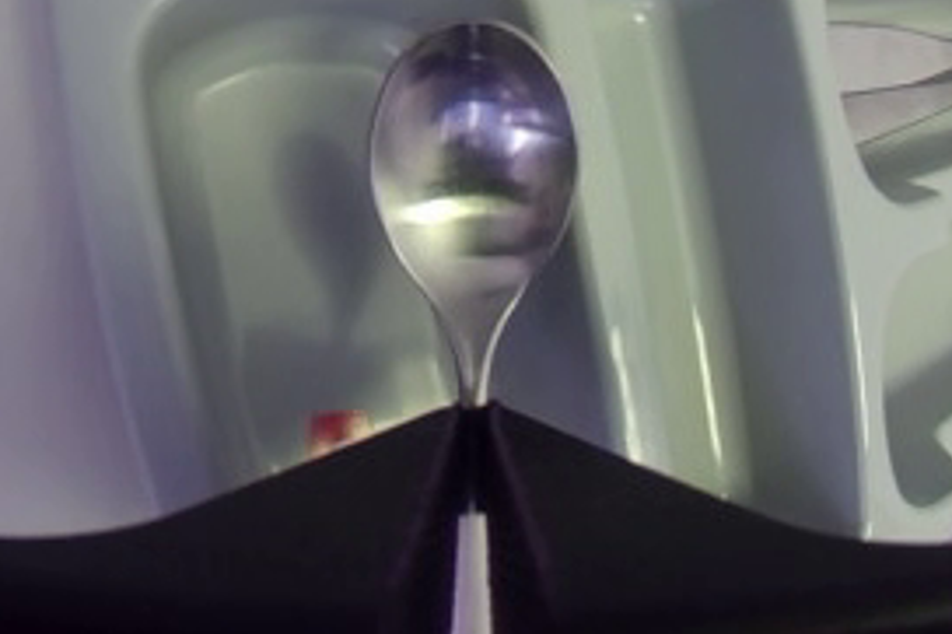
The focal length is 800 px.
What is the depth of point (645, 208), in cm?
15.3
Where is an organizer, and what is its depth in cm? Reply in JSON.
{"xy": [152, 327], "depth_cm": 9.8}
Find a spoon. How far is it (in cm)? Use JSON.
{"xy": [470, 183], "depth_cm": 9.8}
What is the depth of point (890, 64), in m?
0.203
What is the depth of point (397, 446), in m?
0.081
